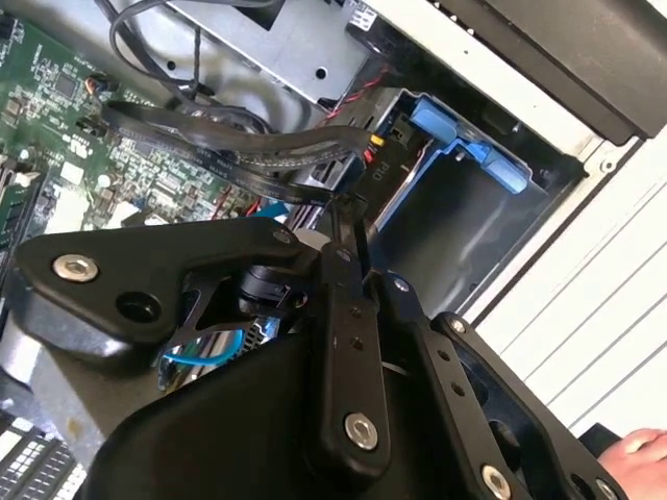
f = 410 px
1. Which is more close to camera, pixel [273, 301] or pixel [513, 197]?
pixel [273, 301]
2. How far is pixel [569, 155] from me, looking through this camera?
~5.3 in
3. Give me the depth of pixel [413, 121].
~5.6 in
4. Which one is more in the foreground, pixel [252, 434] or pixel [257, 250]?
pixel [252, 434]
5. I need the actual distance from pixel [252, 434] to pixel [257, 250], not the on-screen one.
~1.9 in
